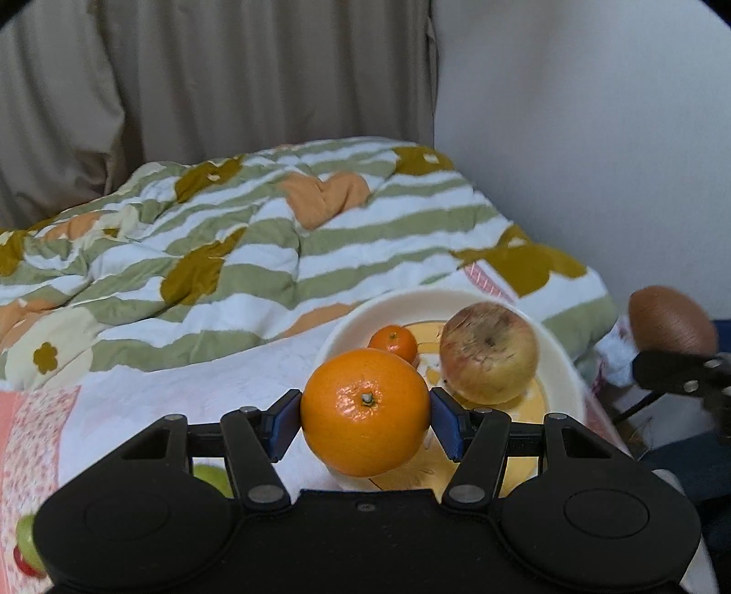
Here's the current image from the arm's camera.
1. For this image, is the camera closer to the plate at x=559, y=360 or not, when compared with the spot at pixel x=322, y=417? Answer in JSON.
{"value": false}
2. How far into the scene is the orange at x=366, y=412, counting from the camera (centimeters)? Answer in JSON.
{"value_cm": 13}
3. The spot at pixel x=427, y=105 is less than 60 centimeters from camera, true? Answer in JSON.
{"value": false}
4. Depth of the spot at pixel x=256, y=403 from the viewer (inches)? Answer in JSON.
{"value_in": 10}
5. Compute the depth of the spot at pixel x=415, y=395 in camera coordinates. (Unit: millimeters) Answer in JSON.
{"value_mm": 134}
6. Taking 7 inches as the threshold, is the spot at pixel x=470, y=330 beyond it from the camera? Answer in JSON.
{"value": true}
